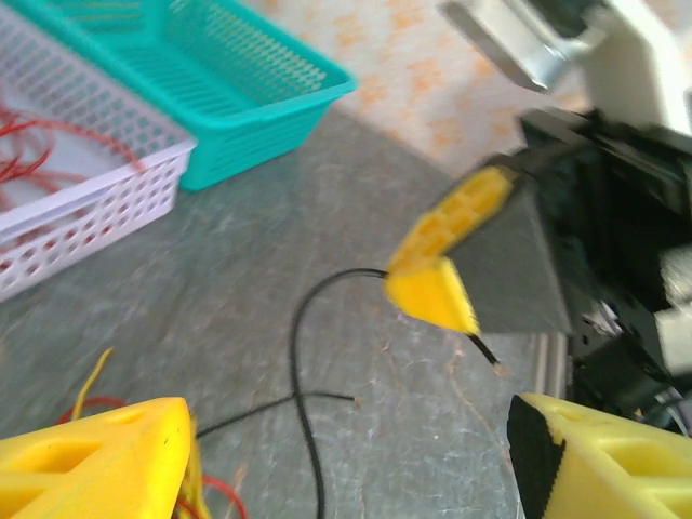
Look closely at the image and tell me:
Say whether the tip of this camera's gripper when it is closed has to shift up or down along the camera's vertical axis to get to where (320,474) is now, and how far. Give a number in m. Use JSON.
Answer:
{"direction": "down", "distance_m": 0.106}

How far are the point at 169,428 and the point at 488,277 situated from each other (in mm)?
108

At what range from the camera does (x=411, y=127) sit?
0.706 meters

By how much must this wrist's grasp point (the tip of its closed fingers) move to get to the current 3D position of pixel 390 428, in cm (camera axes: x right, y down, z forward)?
(3.7, 9.3, 22.8)

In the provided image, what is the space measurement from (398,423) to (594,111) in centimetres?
25.4

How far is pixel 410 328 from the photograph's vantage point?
0.402 metres

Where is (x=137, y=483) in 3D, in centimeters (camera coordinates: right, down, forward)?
(-3.6, 3.9, 7.4)

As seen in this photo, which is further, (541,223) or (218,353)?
(218,353)

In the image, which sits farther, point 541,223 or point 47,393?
point 47,393

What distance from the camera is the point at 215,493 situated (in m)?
0.250

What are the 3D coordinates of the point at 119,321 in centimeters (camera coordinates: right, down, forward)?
(-15.8, 4.4, 30.1)

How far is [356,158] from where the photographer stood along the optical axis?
590mm

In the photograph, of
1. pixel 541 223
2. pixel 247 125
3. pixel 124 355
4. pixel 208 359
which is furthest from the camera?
pixel 247 125

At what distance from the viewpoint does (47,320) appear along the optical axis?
282 millimetres

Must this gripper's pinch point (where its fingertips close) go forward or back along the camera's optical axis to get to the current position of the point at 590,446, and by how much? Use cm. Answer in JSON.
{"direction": "back", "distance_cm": 2.7}

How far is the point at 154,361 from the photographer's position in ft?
0.952

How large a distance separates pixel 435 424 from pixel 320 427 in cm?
9.8

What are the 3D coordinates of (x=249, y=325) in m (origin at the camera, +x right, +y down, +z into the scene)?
(-0.073, 0.052, 0.339)

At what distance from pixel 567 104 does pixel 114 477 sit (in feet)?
2.239

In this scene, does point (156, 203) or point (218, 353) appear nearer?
point (218, 353)

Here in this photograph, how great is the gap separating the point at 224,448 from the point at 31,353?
5.32 inches

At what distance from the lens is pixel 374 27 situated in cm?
65.1

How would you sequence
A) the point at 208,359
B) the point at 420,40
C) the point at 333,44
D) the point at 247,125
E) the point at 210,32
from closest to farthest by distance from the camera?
the point at 208,359, the point at 247,125, the point at 210,32, the point at 420,40, the point at 333,44

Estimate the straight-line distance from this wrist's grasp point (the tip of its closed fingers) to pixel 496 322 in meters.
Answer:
0.083

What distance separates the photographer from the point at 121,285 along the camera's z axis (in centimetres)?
32.0

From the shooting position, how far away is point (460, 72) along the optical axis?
63.2 centimetres

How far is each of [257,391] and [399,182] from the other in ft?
1.236
